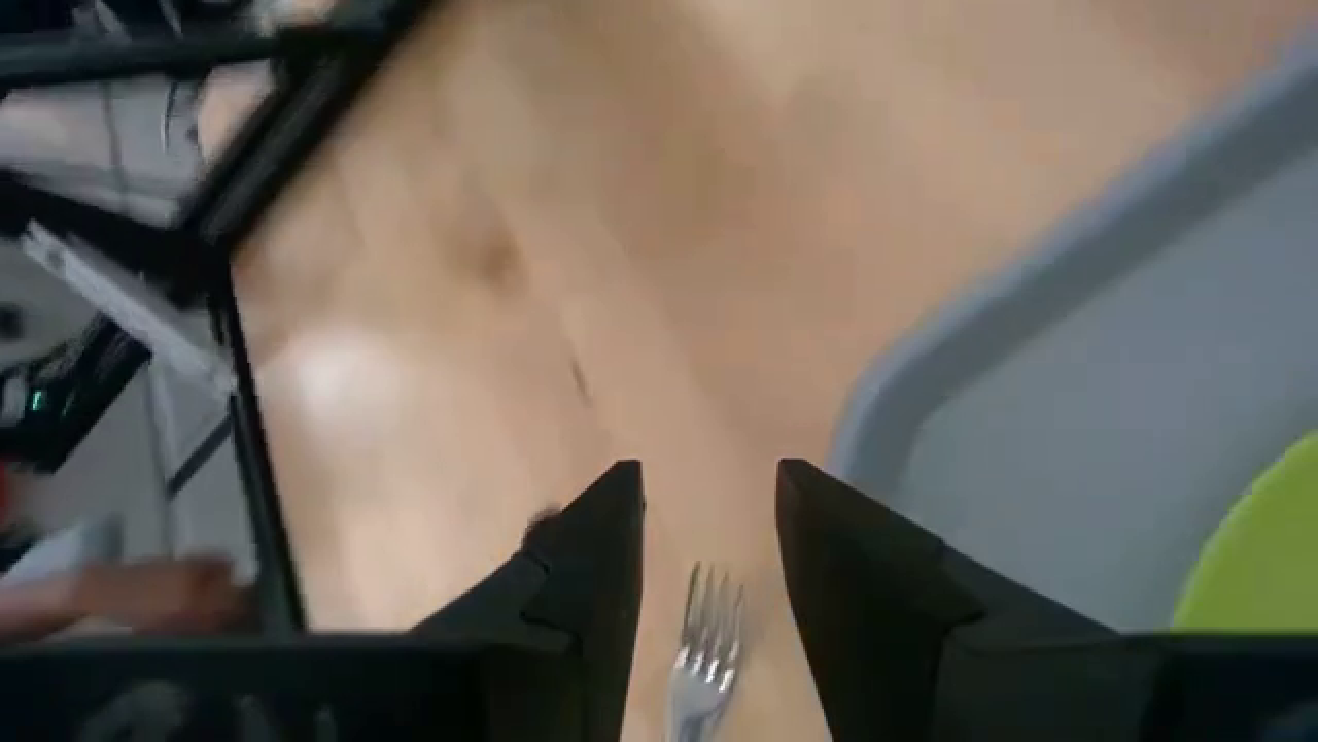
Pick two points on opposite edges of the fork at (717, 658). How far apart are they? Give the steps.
Real size ~ 2.3 cm
Edges: (680, 651), (738, 663)
Size in the image = sqrt((738 - 680)**2 + (663 - 651)**2) = 59 px
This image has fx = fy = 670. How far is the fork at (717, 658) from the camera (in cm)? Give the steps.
Depth = focal length * real size / size in the image = 670 * 2.3 / 59 = 26.1 cm
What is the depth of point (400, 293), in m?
0.399
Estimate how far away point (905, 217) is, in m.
0.247
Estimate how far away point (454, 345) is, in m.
0.362
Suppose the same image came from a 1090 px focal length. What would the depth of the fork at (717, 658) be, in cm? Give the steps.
Depth = focal length * real size / size in the image = 1090 * 2.3 / 59 = 42.5 cm
